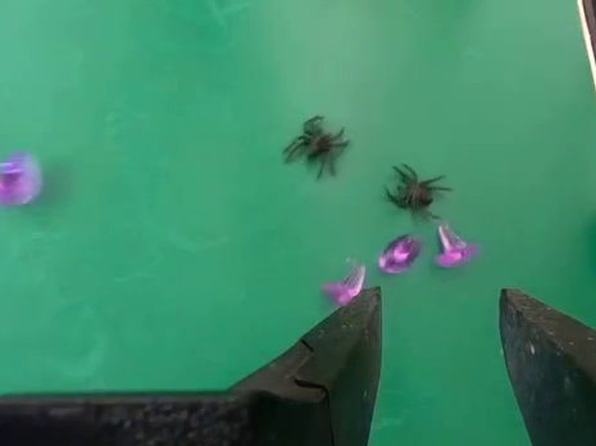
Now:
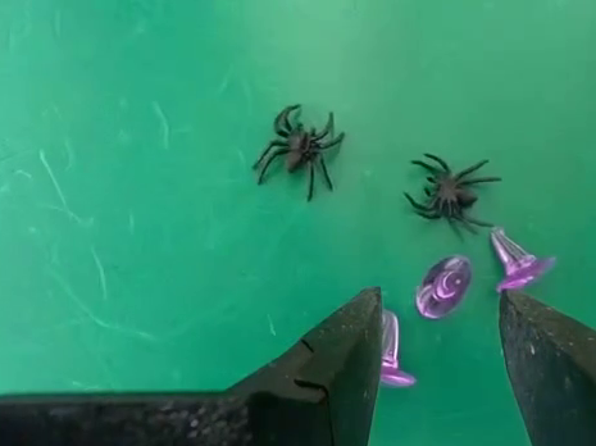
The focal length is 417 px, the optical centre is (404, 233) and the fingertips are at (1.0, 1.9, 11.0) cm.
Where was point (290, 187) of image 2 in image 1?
[306, 168]
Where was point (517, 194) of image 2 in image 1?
[462, 202]
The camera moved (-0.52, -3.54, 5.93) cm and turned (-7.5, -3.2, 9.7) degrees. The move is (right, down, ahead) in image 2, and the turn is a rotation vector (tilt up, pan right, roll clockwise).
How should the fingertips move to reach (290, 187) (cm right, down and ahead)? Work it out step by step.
Same point in image 1: (306, 168)
Lens distortion: small
Corrected for the turn = (306, 168) rotated by (7.5, 3.2, -9.7) degrees = (314, 128)
Disparity in y = 128 - 187 = -59 px
Pixels from centre = 128 - 233 = -105 px
Depth = (focal length * move down - pixels from centre * move ahead) / disparity = (417 * (-3.54) - (-105) * 5.93) / (-59) = (-1476.18 - (-622.65)) / (-59) = -853.53 / (-59) = 14.5 cm
Right of the camera = (x - centre x) * depth / focal length = (290 - 404) * 14.5 / 417 = -4.0 cm
Down from the camera = (y - centre y) * depth / focal length = (187 - 233) * 14.5 / 417 = -1.6 cm
Offset = (right, down, depth) - fingertips = (-4.0, -1.6, 14.5) - (1.0, 1.9, 11.0) = (-5.0, -3.5, 3.5) cm
Is that point where the fingertips would close? no
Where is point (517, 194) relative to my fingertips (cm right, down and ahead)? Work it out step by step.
Same point in image 1: (462, 202)
Lens distortion: small
Corrected for the turn = (462, 202) rotated by (7.5, 3.2, -9.7) degrees = (476, 134)
Disparity in y = 134 - 194 = -60 px
Pixels from centre = 134 - 233 = -99 px
Depth = (focal length * move down - pixels from centre * move ahead) / disparity = (417 * (-3.54) - (-99) * 5.93) / (-60) = (-1476.18 - (-587.07)) / (-60) = -889.11 / (-60) = 14.8 cm
Right of the camera = (x - centre x) * depth / focal length = (517 - 404) * 14.8 / 417 = 4.0 cm
Down from the camera = (y - centre y) * depth / focal length = (194 - 233) * 14.8 / 417 = -1.4 cm
Offset = (right, down, depth) - fingertips = (4.0, -1.4, 14.8) - (1.0, 1.9, 11.0) = (3.0, -3.3, 3.8) cm
Is that point where the fingertips would close? no
